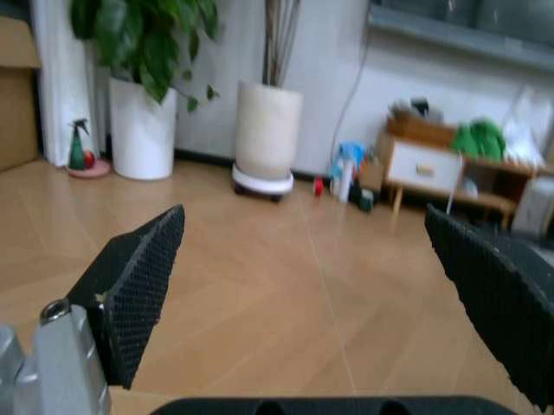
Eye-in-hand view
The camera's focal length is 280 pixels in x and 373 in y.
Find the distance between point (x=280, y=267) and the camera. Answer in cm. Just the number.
118.4
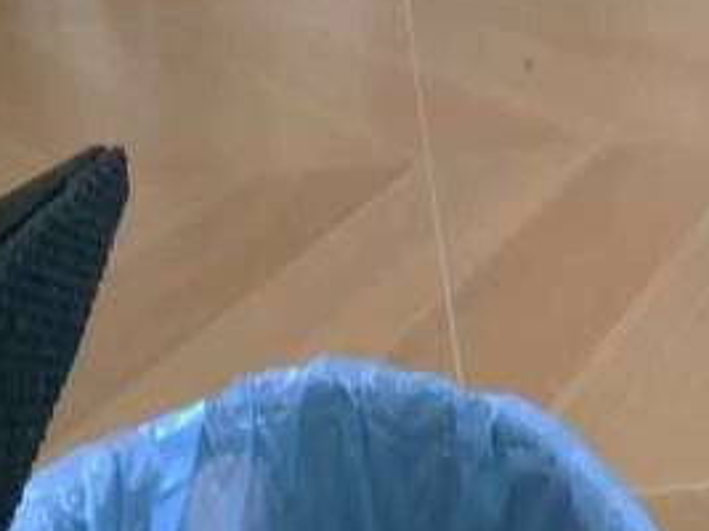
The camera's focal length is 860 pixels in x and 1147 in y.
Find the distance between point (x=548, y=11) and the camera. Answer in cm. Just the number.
124.8
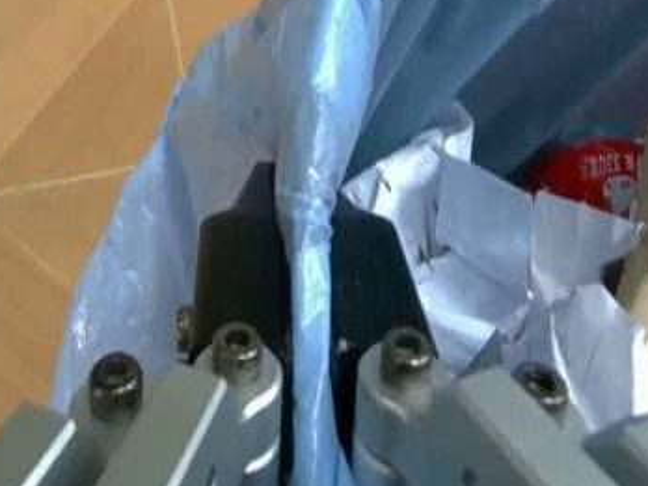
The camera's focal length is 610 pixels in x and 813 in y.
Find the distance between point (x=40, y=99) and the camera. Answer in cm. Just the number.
54.5
